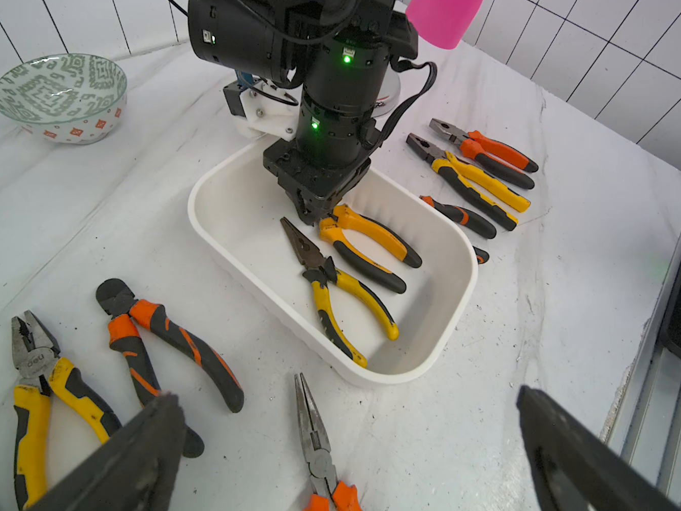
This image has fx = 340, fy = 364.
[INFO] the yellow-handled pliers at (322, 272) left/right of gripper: Left
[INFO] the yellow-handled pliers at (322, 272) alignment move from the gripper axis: Left 1.8 cm / down 10.8 cm
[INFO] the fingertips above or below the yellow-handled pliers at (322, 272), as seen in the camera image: Below
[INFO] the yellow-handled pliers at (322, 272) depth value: 32.6 cm
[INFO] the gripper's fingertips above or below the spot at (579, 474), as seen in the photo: Above
